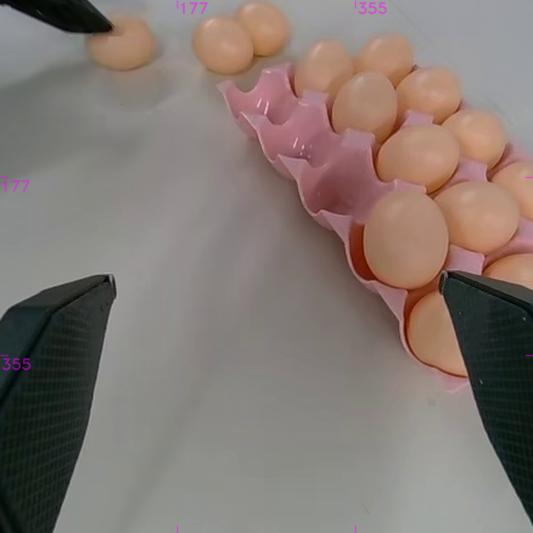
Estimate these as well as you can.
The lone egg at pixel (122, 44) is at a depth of 34.9 cm.
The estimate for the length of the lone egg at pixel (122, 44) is 4.9 cm.
